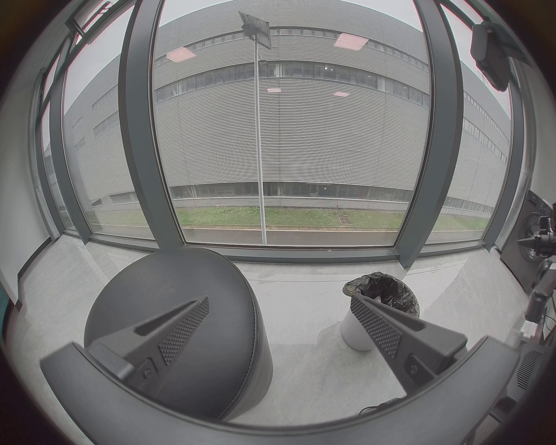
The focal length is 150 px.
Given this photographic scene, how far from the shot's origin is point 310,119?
1.658 ft

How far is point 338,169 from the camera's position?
60.7 centimetres

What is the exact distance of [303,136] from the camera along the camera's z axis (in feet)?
1.778

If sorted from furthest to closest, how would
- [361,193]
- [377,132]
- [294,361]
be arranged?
[361,193]
[377,132]
[294,361]

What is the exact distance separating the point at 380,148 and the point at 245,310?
2.486 feet

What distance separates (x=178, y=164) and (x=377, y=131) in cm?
89.6

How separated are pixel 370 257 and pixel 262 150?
2.633 ft

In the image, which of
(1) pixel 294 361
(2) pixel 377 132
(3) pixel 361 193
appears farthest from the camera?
(3) pixel 361 193

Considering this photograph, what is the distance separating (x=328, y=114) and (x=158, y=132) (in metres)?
0.748

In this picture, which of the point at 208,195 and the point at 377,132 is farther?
the point at 208,195

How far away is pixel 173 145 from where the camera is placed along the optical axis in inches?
21.57

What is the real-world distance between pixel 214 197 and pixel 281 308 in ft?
1.932

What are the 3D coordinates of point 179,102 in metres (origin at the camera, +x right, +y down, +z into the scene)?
(-0.418, -0.509, 0.454)

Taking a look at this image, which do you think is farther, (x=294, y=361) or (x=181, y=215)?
(x=181, y=215)

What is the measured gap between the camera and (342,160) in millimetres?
587

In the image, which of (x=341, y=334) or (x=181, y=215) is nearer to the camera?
(x=341, y=334)

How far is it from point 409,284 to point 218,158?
1.161 meters

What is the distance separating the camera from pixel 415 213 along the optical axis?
651 mm

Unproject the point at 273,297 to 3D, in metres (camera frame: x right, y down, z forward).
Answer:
(-0.024, 0.329, 0.629)

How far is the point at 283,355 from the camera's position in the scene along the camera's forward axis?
16.66 inches

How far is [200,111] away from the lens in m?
0.484

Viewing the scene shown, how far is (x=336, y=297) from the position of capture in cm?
62.4

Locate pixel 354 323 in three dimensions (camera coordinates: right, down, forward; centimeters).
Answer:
(24.1, 31.8, 39.4)
